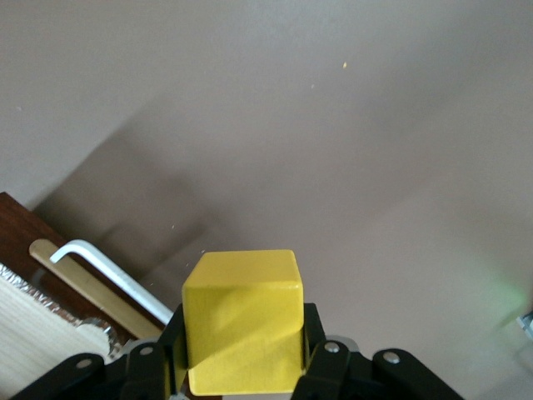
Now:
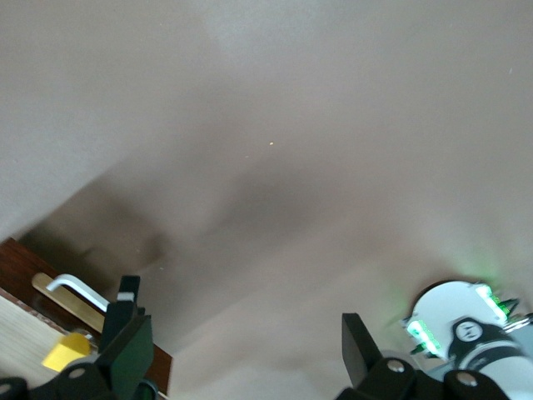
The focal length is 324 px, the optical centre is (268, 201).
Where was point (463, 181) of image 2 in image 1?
out of view
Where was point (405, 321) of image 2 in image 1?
[525, 319]
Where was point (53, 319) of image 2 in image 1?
[58, 302]
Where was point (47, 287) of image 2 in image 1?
[51, 258]
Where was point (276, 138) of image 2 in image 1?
[351, 57]
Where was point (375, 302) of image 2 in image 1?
[484, 293]
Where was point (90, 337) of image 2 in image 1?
[110, 331]
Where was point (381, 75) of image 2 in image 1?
out of view
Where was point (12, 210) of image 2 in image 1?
[18, 177]
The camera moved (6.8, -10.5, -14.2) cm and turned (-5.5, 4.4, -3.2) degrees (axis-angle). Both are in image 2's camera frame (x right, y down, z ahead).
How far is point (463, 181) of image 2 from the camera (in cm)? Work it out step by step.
Match in image 1: out of view, so can't triangulate
Depth ≈ 57.9 cm
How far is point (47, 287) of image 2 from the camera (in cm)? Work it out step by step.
Match in image 1: (51, 258)
Lens distortion: small
Without the rotation = (51, 258) rotated by (5.5, -4.4, 3.2) degrees = (13, 215)
Shift in y = 215 - 287 = -72 px
Pixels from centre = 215 - 201 = 14 px
Depth = (focal length × move down - pixels from centre × move ahead) / shift = (324 × (-10.5) - 14 × (-14.2)) / (-72) = (-3402 - (-198.8)) / (-72) = -3203.2 / (-72) = 44.5 cm
